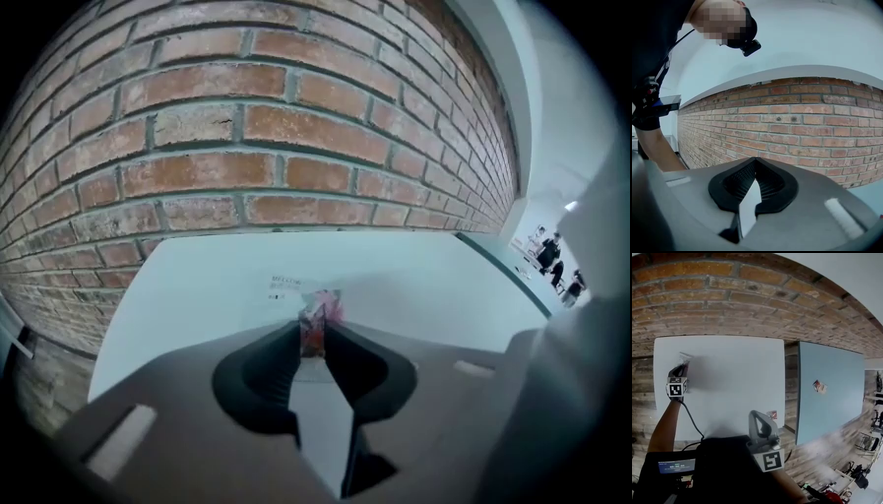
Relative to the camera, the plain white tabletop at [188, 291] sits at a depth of eleven centimetres.
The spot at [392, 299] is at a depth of fourteen centimetres.
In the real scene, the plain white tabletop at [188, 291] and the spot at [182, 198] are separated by thirteen centimetres, point to point.
